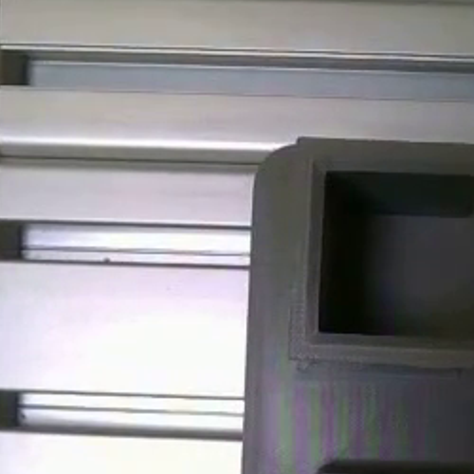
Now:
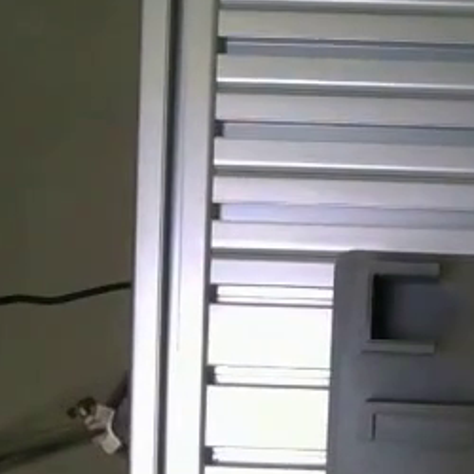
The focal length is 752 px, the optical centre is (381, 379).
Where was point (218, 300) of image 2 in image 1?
[21, 255]
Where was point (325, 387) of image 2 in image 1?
[238, 432]
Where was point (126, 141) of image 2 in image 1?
hidden
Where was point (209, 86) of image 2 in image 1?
out of view
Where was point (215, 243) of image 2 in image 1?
[5, 135]
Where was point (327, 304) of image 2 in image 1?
[239, 262]
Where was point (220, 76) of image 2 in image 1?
out of view
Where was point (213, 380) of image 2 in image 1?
[12, 417]
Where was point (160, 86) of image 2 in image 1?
out of view
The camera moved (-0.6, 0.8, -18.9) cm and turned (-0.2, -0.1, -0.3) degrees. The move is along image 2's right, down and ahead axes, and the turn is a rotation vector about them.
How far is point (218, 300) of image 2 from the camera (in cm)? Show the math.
Same point in image 1: (21, 255)
Lens distortion: small
With the camera's turn undone = (21, 255) rotated by (0.2, 0.1, 0.3) degrees = (23, 251)
Parallax in x = 23 − 218 = -195 px
Pixels from centre = 23 − 381 = -358 px
Depth = (focal length × move right − pixels from centre × move ahead) / parallax = (752 × (-0.6) − (-358) × (-18.9)) / (-195) = (-451.2 − 6766.2) / (-195) = -7217.4 / (-195) = 37.0 cm
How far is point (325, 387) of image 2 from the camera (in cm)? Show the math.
Same point in image 1: (238, 432)
Lens distortion: small
With the camera's turn undone = (238, 432) rotated by (0.2, 0.1, 0.3) degrees = (239, 429)
Parallax in x = 239 − 325 = -86 px
Pixels from centre = 239 − 381 = -142 px
Depth = (focal length × move right − pixels from centre × move ahead) / parallax = (752 × (-0.6) − (-142) × (-18.9)) / (-86) = (-451.2 − 2683.8) / (-86) = -3135 / (-86) = 36.5 cm
